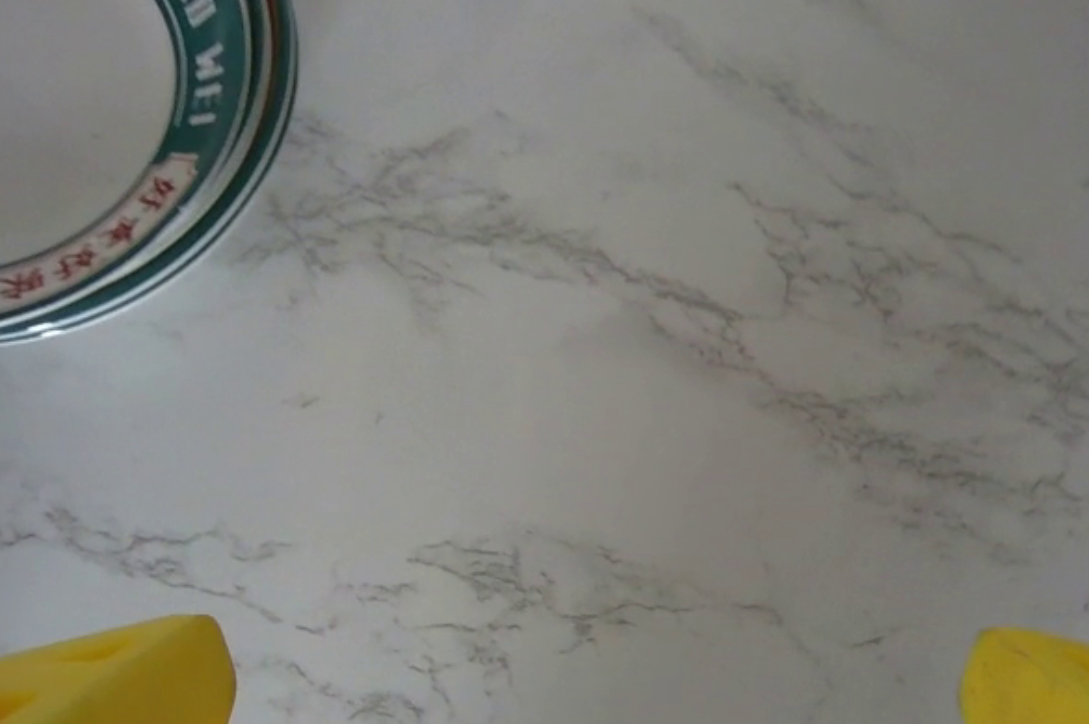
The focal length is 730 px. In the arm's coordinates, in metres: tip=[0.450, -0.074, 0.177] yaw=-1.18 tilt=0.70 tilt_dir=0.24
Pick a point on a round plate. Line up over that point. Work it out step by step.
Round plate: pixel (112, 140)
Going straight down, the gripper lands at: (540, 601)
Offset right in the image ~ -0.155 m
Offset up in the image ~ 0.158 m
Image right, in the arm's axes = (cos(yaw), sin(yaw)) = (cos(-1.18), sin(-1.18)) = (0.381, -0.925)
Image up, in the arm's axes = (-sin(yaw), cos(yaw)) = (0.925, 0.381)
Move = offset right * image right + offset up * image up = -0.155 * (0.381, -0.925) + 0.158 * (0.925, 0.381) = (0.087, 0.204) m
Goal = tip + move = (0.450, -0.074) + (0.087, 0.204) = (0.537, 0.130) m
Distance to move = sqrt(0.087**2 + 0.204**2) = 0.222 m
Lined up before the move (within 0.02 m)? 0.222 >= 0.02, so no
